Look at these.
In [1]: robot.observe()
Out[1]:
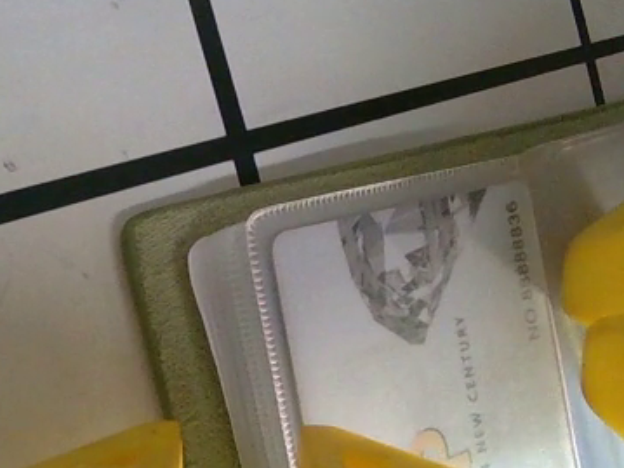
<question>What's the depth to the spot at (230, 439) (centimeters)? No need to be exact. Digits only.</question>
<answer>10</answer>
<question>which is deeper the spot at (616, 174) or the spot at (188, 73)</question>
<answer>spot at (616, 174)</answer>
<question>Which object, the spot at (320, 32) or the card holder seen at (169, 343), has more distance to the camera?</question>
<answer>spot at (320, 32)</answer>
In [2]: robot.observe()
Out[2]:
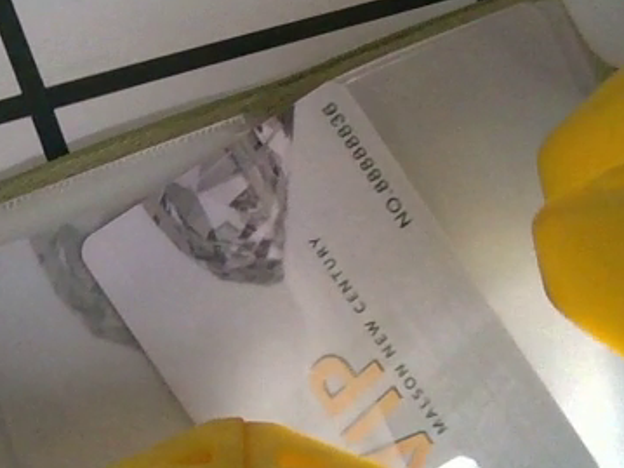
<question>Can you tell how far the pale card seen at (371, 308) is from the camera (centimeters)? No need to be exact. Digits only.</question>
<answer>11</answer>
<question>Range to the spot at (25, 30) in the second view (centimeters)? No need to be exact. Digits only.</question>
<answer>11</answer>
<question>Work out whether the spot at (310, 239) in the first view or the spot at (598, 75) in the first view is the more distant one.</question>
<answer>spot at (598, 75) in the first view</answer>
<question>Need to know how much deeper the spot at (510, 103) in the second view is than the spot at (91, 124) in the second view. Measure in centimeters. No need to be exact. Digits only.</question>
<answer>4</answer>
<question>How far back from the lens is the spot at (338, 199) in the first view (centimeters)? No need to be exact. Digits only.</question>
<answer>11</answer>
